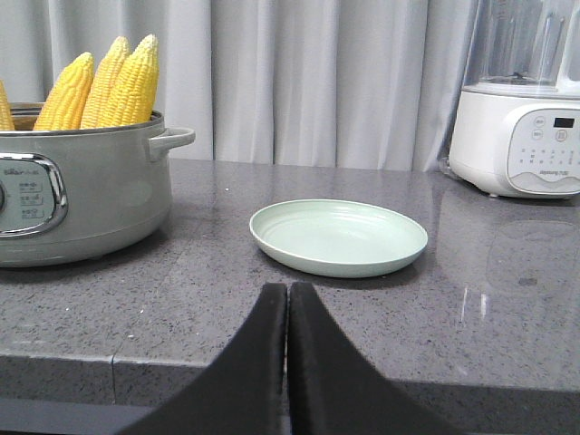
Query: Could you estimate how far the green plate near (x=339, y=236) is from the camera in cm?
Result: 53.2
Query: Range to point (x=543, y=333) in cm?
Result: 37.3
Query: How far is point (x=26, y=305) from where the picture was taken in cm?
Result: 37.3
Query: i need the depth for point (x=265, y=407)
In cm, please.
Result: 6.4
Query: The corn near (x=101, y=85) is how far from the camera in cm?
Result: 52.8
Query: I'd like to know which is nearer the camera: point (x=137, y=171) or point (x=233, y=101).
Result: point (x=137, y=171)
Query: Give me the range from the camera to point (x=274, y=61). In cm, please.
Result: 85.6
